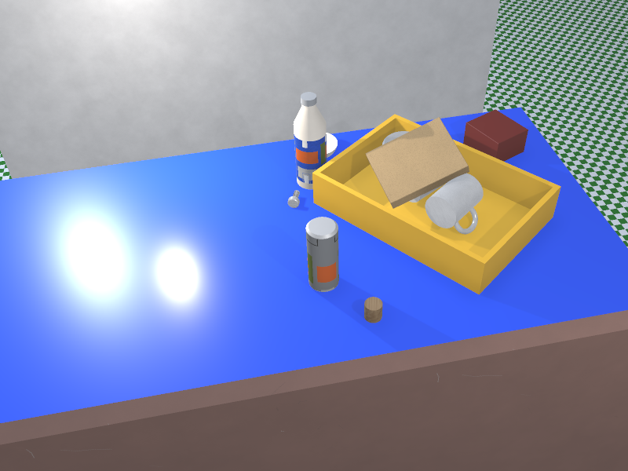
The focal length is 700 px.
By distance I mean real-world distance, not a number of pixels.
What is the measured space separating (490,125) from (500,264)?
0.379 m

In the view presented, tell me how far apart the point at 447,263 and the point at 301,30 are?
0.709m

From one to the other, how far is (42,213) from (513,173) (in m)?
0.924

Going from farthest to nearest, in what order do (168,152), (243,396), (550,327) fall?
(168,152) > (550,327) > (243,396)

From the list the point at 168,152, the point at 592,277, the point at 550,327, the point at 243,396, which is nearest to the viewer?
the point at 243,396

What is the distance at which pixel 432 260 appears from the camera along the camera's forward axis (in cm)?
123.9

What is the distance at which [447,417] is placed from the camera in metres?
0.647

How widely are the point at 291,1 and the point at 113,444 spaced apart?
3.997ft

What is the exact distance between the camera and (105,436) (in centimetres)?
56.4

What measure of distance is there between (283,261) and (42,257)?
0.449 m

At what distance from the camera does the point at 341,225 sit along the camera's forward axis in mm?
1345

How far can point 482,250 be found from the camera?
1.278 m

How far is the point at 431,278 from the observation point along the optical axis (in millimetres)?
1237

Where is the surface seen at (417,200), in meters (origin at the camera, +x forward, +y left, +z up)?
(1.354, -0.198, 0.067)

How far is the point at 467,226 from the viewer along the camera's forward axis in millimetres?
1327

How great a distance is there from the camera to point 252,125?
5.807 feet

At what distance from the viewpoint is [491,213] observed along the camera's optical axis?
4.431ft

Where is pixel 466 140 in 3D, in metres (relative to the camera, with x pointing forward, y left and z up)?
(1.505, -0.326, 0.204)

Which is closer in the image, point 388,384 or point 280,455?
point 388,384

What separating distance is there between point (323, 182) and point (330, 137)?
20.9 cm

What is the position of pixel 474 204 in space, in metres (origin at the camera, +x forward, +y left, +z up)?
(1.292, -0.295, 0.057)

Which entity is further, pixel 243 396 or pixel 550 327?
pixel 550 327

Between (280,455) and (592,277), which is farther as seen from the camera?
(592,277)
